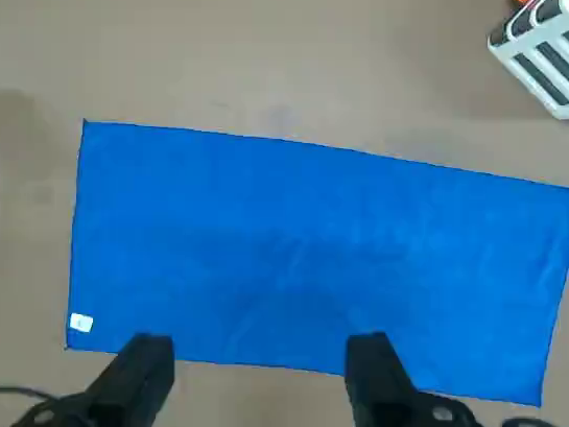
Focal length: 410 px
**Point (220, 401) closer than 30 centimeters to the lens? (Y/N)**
N

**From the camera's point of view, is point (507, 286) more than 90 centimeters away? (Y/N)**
N

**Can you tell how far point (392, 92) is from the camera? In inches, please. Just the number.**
22.8

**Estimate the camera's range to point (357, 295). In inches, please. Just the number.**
24.0

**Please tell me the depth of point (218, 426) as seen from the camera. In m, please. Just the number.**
0.634

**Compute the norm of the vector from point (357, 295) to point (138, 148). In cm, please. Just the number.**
38.8

